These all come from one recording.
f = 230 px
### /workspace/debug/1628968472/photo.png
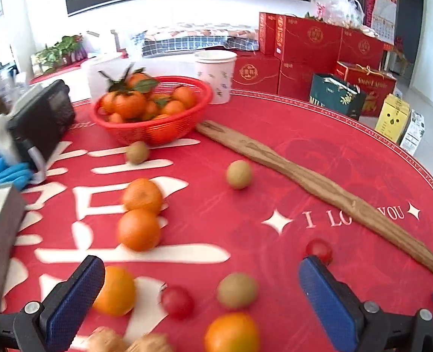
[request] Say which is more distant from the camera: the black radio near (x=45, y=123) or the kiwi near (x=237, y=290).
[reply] the black radio
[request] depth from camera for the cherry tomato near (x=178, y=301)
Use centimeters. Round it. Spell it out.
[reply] thirteen centimetres
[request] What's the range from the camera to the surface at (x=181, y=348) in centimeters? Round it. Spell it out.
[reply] twelve centimetres
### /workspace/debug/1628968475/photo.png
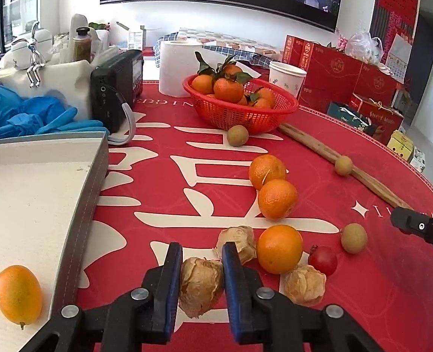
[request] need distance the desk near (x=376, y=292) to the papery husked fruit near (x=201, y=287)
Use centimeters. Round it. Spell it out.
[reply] seventeen centimetres
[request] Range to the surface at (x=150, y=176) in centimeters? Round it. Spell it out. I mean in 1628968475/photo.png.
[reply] twenty-two centimetres
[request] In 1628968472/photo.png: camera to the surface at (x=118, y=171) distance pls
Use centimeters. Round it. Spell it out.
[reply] twenty-six centimetres
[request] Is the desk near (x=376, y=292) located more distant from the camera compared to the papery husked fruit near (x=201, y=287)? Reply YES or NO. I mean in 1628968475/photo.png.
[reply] YES
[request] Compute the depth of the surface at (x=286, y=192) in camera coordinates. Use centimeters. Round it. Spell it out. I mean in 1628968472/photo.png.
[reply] twenty-three centimetres
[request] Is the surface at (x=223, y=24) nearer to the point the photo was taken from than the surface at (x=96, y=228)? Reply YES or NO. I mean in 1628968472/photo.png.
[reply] NO
